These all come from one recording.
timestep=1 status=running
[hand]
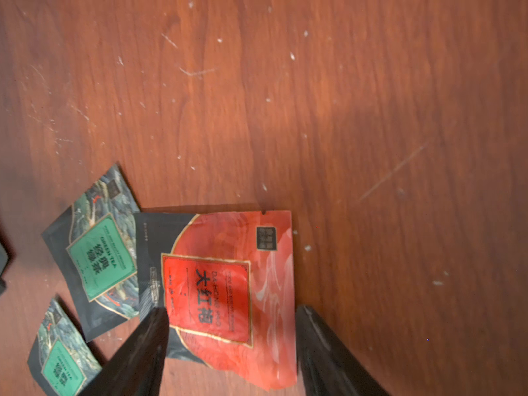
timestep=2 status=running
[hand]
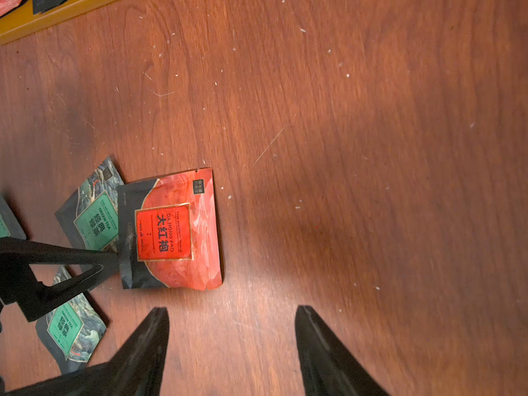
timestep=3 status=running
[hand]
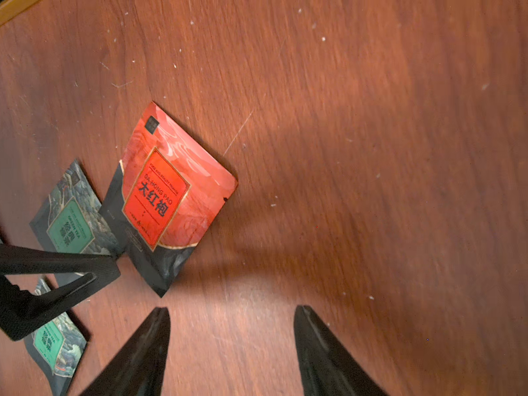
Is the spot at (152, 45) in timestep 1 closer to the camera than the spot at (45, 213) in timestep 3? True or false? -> true
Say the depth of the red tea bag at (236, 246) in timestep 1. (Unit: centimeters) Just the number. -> 10.3
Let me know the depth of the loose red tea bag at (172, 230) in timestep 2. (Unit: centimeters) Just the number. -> 15.8
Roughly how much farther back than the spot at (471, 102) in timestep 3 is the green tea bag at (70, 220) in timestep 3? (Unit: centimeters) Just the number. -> 6.2
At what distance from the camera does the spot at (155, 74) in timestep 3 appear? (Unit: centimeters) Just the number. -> 12.7
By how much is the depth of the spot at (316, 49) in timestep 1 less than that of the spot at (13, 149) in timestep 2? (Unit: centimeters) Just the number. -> 11.7
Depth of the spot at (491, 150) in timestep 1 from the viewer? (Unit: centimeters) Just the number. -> 8.2
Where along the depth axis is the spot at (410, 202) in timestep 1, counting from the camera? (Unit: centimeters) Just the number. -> 8.9
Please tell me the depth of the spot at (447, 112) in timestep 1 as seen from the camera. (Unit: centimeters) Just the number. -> 8.3
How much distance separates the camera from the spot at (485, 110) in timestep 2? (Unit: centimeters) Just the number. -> 12.0
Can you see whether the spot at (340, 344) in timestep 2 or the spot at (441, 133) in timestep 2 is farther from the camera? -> spot at (441, 133) in timestep 2
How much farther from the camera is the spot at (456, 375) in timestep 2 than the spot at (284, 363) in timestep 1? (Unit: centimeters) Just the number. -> 2.3
